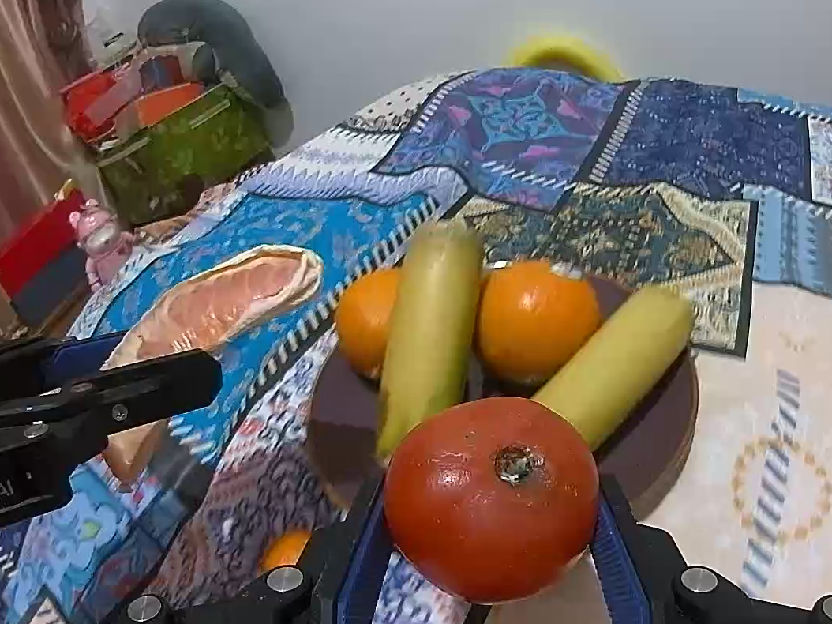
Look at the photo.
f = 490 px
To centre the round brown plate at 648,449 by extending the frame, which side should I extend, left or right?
right

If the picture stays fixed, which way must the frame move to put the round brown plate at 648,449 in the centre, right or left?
right

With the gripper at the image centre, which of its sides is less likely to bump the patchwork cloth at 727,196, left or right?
left

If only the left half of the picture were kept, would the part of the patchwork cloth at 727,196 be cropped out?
yes

